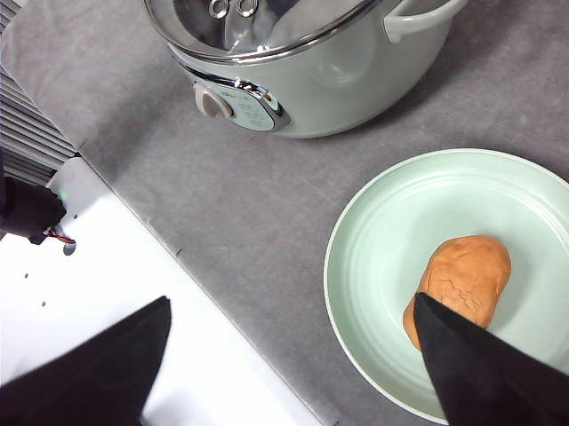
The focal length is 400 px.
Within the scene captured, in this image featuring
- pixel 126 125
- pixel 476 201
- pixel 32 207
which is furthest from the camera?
pixel 126 125

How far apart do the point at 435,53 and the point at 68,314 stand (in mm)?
453

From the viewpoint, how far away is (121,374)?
92mm

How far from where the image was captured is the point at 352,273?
0.337 m

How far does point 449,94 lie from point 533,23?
0.092m

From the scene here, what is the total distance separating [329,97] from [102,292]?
0.320m

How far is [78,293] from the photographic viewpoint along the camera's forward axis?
0.449 metres

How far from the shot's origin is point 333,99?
311 millimetres

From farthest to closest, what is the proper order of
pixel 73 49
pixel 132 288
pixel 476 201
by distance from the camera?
pixel 73 49
pixel 132 288
pixel 476 201

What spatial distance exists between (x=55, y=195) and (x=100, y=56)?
8.03 inches

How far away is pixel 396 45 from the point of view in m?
0.286

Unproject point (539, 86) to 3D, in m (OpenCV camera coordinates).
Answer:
(0.204, -0.104, 0.334)

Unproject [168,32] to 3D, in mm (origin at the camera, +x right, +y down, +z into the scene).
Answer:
(-97, -141, 318)

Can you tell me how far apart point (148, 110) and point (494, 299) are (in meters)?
0.424

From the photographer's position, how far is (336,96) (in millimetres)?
309

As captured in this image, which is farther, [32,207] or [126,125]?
[126,125]

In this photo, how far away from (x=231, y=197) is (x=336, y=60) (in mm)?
188

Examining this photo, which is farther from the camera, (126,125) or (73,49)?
(73,49)

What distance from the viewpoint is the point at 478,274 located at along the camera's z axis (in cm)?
26.0

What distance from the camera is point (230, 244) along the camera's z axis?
0.399 metres

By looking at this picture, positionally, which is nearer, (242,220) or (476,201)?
(476,201)

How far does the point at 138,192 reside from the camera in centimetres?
46.1

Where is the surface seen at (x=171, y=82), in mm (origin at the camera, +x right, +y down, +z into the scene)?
(-148, -159, 492)
